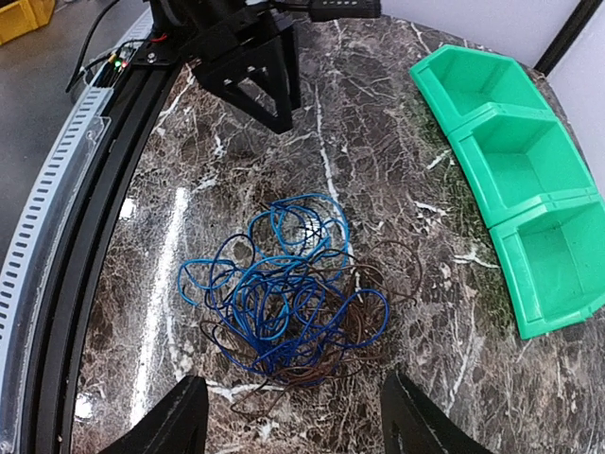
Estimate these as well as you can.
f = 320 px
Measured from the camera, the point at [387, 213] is 13 inches away.
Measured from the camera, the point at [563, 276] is 12 inches away.
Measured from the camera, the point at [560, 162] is 13 inches away.
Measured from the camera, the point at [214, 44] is 8 inches away.
